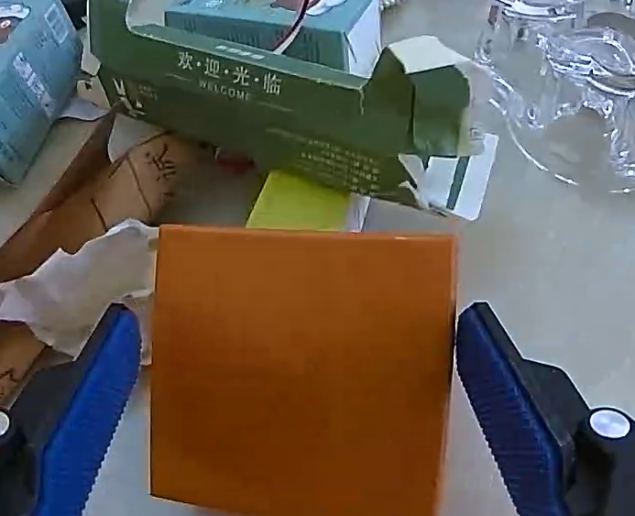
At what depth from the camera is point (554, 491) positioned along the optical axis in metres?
0.071

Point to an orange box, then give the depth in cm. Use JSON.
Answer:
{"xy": [305, 377], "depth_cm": 12.1}

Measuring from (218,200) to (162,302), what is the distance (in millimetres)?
91

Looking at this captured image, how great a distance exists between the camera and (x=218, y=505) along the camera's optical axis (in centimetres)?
12.4

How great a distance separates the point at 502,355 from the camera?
0.319ft

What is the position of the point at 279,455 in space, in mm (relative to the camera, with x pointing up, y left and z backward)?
(-45, 8, -121)

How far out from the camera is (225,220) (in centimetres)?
20.7

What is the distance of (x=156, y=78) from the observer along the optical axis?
0.560ft

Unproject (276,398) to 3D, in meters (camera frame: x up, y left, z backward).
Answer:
(-0.031, 0.009, -0.122)

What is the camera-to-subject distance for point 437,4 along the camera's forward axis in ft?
0.940

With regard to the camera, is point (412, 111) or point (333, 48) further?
point (333, 48)

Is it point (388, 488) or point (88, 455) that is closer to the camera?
point (88, 455)

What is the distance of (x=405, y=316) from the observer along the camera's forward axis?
0.387ft

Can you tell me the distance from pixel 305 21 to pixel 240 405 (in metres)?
0.147

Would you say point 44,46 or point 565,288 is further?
point 44,46

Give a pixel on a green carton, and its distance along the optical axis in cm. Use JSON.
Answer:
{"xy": [282, 115], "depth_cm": 16.0}

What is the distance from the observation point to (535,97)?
224mm

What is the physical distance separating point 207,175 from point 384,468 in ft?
0.466

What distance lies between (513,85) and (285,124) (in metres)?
0.126
